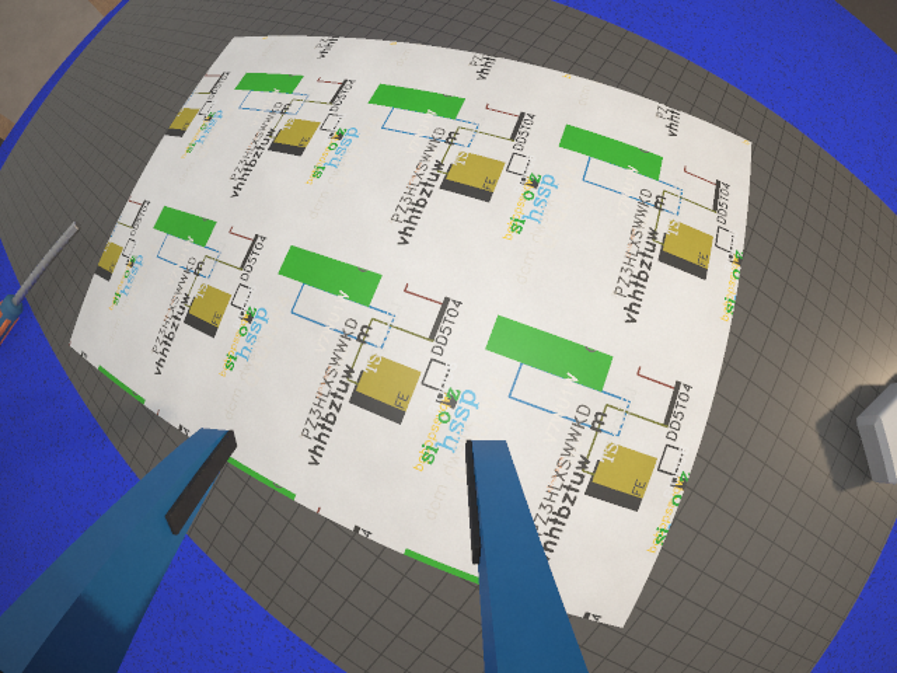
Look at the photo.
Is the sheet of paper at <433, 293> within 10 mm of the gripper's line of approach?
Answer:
no
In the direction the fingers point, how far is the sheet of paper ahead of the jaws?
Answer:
77 mm
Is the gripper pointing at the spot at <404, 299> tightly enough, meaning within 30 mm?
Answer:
yes
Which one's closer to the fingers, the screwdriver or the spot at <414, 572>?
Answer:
the spot at <414, 572>
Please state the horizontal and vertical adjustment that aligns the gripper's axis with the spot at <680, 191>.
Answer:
right: 116 mm and up: 55 mm
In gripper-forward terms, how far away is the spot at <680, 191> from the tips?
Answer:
87 mm
